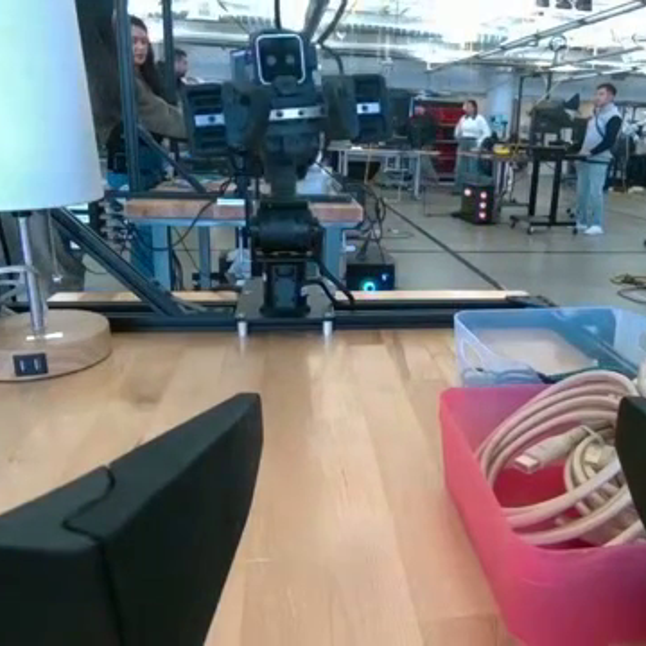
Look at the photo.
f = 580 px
The pink bin located at <578, 594>, relative to the gripper: left side or right side?
a: right
b: left
-> a
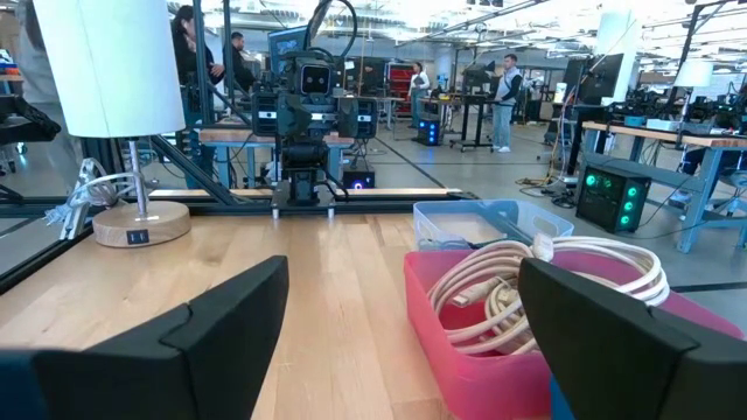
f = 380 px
The pink bin located at <494, 385>, relative to the gripper: left side or right side?
a: left
b: right
-> b
